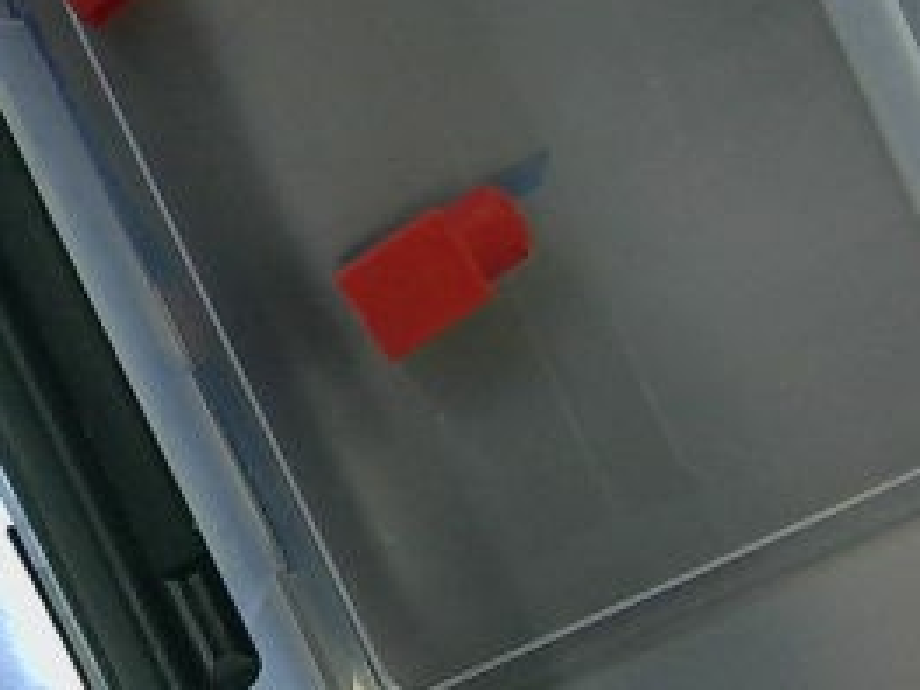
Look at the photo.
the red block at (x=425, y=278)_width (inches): 1.3
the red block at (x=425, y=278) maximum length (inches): 2.3
